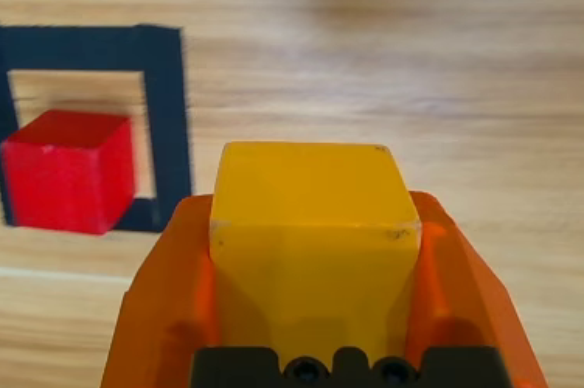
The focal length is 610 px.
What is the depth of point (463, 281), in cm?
10.5
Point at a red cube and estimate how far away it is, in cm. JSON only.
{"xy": [66, 168], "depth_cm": 24.4}
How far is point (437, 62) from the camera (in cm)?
24.4
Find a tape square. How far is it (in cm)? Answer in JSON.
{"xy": [165, 89], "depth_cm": 26.6}
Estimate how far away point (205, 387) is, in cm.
7.4
